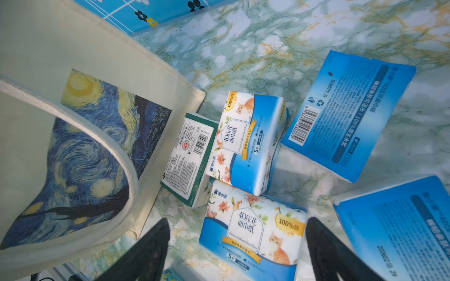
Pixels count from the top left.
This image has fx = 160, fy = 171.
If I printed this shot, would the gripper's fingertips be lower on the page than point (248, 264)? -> no
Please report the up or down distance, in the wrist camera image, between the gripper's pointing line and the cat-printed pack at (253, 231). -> 9.9 cm down
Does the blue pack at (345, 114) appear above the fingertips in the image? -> yes
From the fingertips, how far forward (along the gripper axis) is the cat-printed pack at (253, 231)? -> 6.5 cm
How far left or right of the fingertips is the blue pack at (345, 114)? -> 12.6 cm right
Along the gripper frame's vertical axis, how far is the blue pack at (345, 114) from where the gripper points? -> 2.9 cm up
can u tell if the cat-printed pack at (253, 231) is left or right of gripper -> right
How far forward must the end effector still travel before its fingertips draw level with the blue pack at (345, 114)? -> 11.1 cm
